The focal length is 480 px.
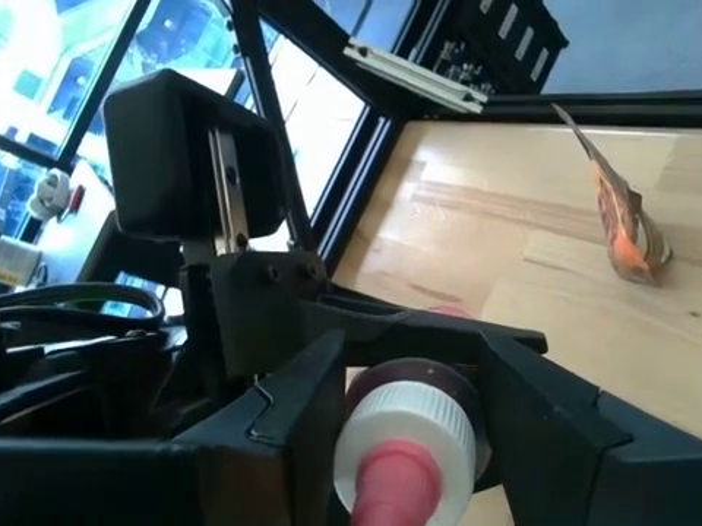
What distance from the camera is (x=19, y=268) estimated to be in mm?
1076

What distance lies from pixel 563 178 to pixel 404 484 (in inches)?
14.09

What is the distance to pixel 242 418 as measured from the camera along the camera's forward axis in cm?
6.5

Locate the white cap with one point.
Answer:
(364, 424)

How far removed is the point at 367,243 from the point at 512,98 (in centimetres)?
20.7

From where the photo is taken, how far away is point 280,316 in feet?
0.381

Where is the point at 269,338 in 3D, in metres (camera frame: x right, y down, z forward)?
(-0.019, 0.018, 0.115)

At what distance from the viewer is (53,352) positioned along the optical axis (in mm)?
110

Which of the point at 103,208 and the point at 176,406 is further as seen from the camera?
the point at 103,208

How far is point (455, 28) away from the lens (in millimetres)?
558

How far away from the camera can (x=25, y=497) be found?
3.6cm

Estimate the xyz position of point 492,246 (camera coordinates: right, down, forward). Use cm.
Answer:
(12.1, -1.4, 40.4)

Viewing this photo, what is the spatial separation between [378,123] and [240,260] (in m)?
0.483

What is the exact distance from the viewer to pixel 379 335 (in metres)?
0.115

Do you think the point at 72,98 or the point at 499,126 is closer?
the point at 499,126

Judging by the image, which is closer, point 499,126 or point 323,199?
point 499,126

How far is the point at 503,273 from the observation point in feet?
1.263

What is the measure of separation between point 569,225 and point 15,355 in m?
0.354
